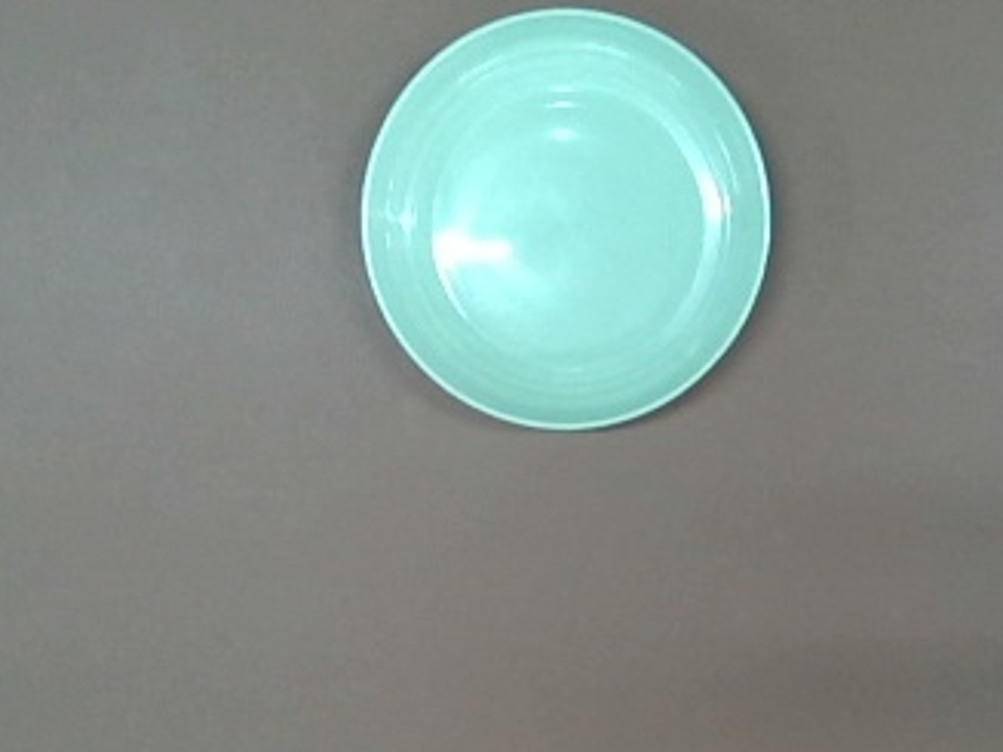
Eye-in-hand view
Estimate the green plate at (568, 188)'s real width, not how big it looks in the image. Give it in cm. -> 19.9 cm
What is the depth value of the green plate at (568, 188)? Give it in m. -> 0.599 m
